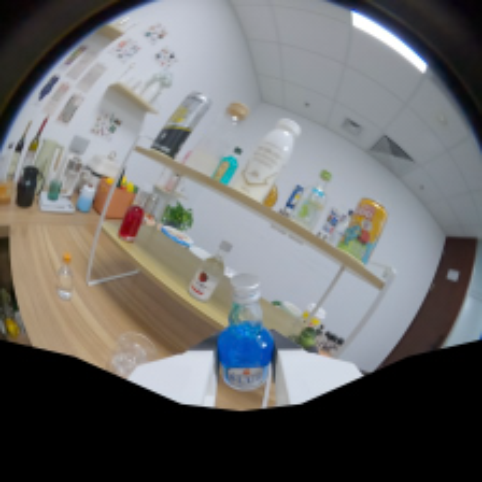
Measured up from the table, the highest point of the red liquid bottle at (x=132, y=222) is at 23 cm.
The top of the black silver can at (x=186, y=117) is 46 cm above the table.
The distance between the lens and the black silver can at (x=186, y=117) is 27 cm.
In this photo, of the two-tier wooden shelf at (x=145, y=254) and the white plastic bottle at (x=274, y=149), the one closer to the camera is the white plastic bottle.
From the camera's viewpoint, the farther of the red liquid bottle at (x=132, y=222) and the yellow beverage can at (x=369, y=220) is the red liquid bottle.
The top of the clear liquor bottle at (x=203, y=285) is 23 cm above the table.
